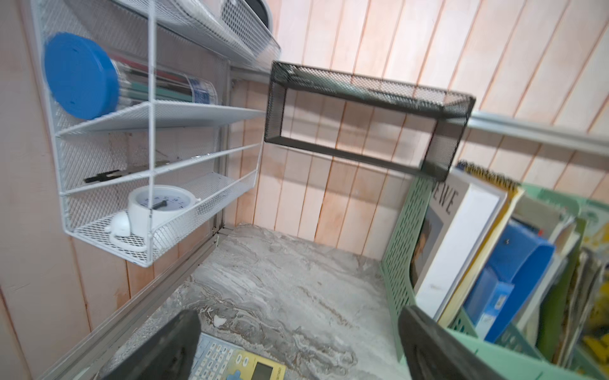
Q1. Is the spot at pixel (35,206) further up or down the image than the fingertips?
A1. Up.

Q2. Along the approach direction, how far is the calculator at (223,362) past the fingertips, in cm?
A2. 9.3 cm.

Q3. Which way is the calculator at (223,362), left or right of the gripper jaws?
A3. Left.

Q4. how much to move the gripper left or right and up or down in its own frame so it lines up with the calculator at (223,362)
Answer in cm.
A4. Left 9.9 cm, down 22.0 cm.

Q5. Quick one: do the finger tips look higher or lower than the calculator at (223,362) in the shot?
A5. Higher.

